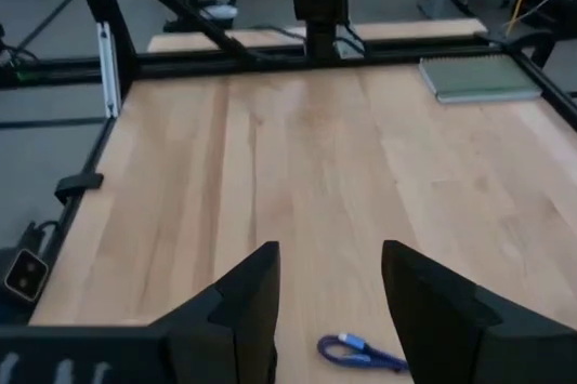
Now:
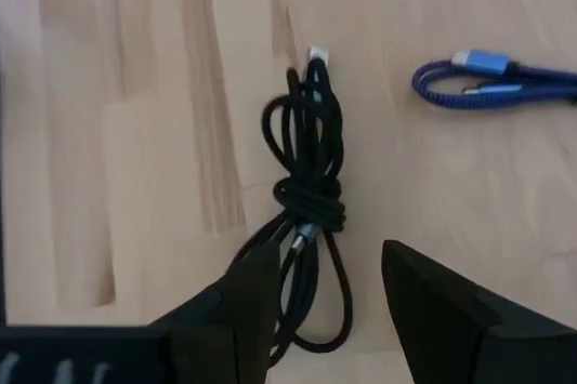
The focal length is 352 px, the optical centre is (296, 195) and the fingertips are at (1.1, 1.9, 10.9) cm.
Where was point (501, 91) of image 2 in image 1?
[362, 359]
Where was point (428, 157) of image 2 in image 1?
out of view
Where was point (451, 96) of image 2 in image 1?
[336, 358]
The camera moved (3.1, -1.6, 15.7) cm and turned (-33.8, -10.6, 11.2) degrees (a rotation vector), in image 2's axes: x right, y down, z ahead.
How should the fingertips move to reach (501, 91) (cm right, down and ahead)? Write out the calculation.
In image 1: (362, 359)
Lens distortion: small
With the camera's turn undone = (362, 359) rotated by (33.8, 10.6, -11.2) degrees = (436, 122)
Disparity in x = 436 - 501 = -65 px
Pixels from centre = 436 - 296 = 140 px
Depth = (focal length * move right - pixels from centre * move ahead) / disparity = (352 * 3.1 - 140 * 15.7) / (-65) = (1091.2 - 2198) / (-65) = -1106.8 / (-65) = 17.0 cm
Right of the camera = (x - centre x) * depth / focal length = (501 - 296) * 17.0 / 352 = 9.9 cm
Down from the camera = (y - centre y) * depth / focal length = (91 - 195) * 17.0 / 352 = -5.0 cm
From the fingertips = (right, down, depth) - fingertips = (9.9, -5.0, 17.0) - (1.1, 1.9, 10.9) = (8.8, -6.9, 6.1) cm
Between the fingers? no
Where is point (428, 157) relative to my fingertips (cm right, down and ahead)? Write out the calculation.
In image 1: out of view, so can't triangulate
Depth ~ 17.5 cm
Right of the camera = (x - centre x) * depth / focal length = (428 - 296) * 17.5 / 352 = 6.6 cm
Down from the camera = (y - centre y) * depth / focal length = (157 - 195) * 17.5 / 352 = -1.9 cm
From the fingertips = (right, down, depth) - fingertips = (6.6, -1.9, 17.5) - (1.1, 1.9, 10.9) = (5.5, -3.8, 6.6) cm
Between the fingers? no
